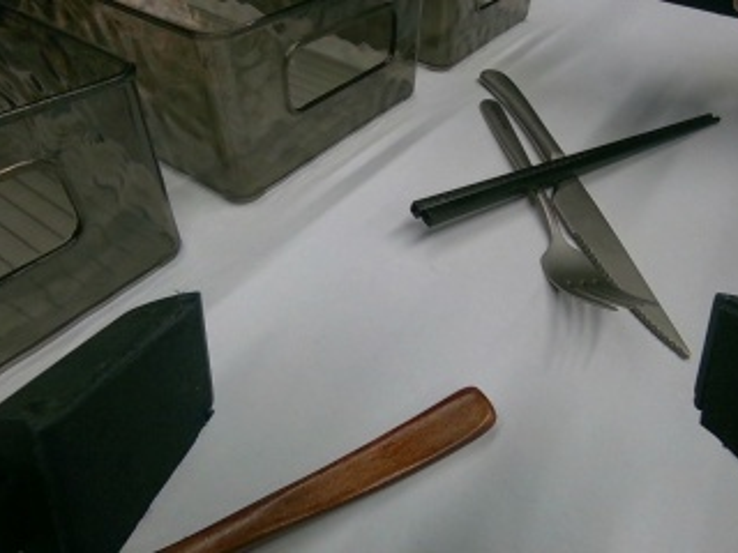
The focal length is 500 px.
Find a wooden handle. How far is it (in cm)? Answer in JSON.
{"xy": [450, 425], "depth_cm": 16.0}
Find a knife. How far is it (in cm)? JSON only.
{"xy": [589, 229], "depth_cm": 23.5}
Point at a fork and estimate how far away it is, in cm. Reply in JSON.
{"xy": [573, 273], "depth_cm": 21.6}
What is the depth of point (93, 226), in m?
0.168
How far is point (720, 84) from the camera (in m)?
0.361
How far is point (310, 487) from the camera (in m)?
0.144
